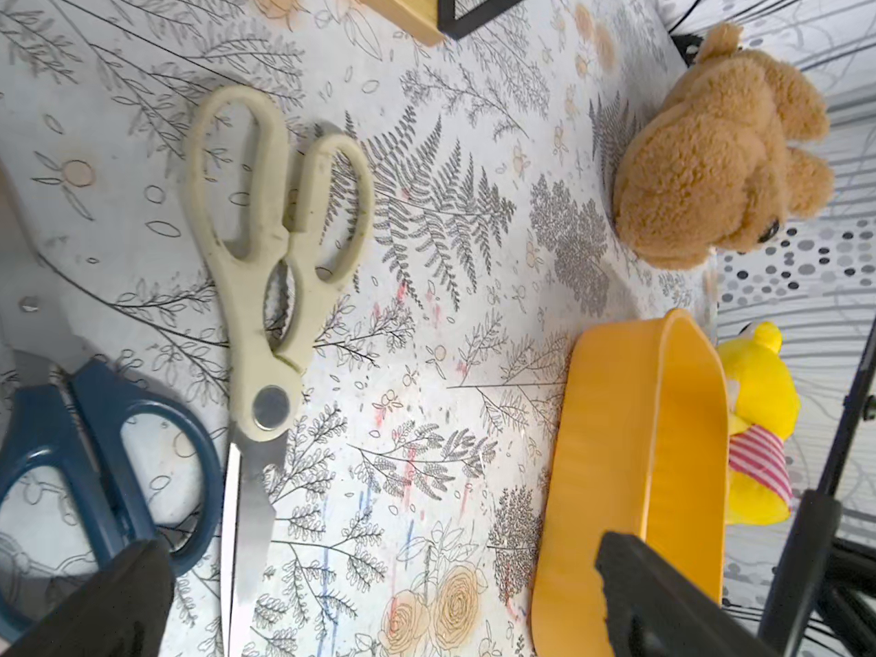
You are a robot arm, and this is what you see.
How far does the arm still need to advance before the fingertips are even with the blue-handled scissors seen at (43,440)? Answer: 3.2 centimetres
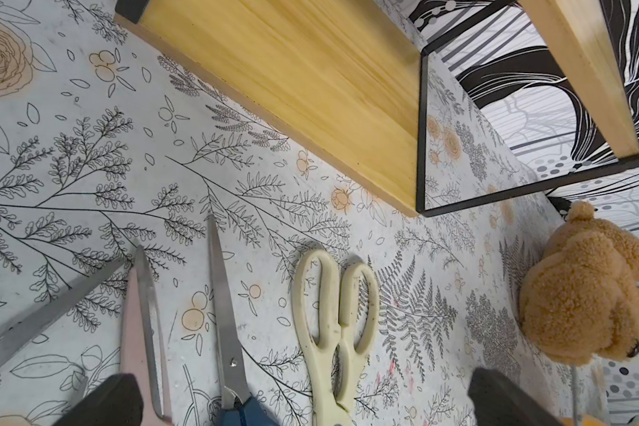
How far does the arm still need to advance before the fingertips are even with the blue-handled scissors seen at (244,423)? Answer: 5.5 centimetres
